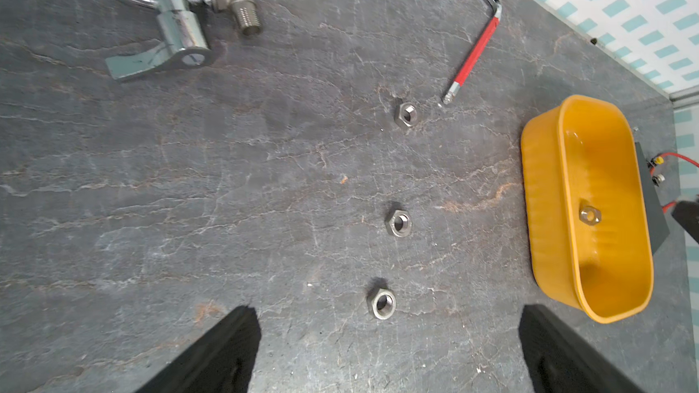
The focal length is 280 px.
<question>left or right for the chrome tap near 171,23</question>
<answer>left</answer>
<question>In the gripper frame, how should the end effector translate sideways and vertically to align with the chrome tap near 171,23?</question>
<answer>152 mm to the left, then 86 mm up</answer>
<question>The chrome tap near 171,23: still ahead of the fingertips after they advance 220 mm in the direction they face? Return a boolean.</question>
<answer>false</answer>
